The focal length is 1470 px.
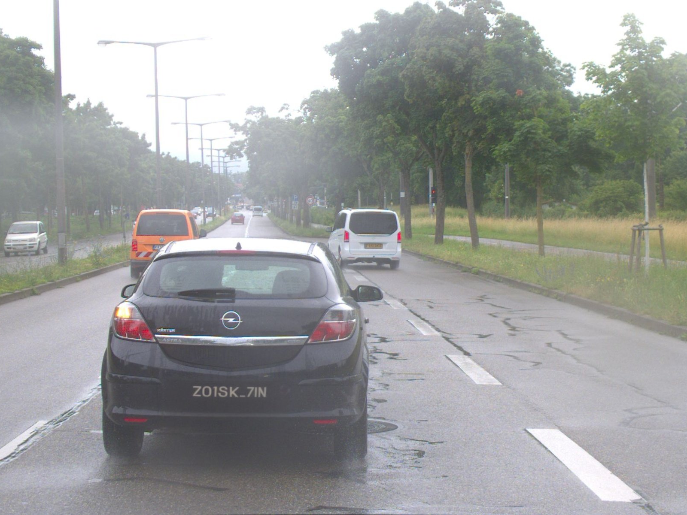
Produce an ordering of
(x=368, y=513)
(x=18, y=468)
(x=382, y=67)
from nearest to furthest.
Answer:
(x=368, y=513) < (x=18, y=468) < (x=382, y=67)

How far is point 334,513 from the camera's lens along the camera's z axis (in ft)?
26.5

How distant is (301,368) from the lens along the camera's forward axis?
27.4 ft

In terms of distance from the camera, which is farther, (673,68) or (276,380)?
(673,68)

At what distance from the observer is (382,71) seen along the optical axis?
6315cm

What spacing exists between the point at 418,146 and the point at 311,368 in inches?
2558

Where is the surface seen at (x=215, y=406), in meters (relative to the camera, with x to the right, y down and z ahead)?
(-0.72, 0.83, 8.24)

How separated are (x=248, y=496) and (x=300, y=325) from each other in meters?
1.00

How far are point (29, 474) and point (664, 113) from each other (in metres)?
22.1

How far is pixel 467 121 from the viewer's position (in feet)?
177

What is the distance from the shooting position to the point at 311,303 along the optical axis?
8418 millimetres

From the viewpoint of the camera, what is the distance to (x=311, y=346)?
836 centimetres

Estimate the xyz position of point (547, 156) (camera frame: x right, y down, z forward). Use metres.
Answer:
(5.42, -2.68, 39.15)

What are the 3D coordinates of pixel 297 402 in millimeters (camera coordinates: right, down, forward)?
(-258, 809, 8275)

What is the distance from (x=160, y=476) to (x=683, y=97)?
2139 centimetres

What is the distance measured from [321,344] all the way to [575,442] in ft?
9.08

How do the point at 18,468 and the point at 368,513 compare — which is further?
the point at 18,468

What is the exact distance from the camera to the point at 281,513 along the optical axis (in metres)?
7.91

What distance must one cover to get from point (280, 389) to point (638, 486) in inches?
87.5

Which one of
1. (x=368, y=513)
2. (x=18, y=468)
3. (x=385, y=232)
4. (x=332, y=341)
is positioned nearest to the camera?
(x=368, y=513)

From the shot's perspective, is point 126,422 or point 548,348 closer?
point 126,422

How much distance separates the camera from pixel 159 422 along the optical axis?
833cm

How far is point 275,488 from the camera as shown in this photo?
827cm
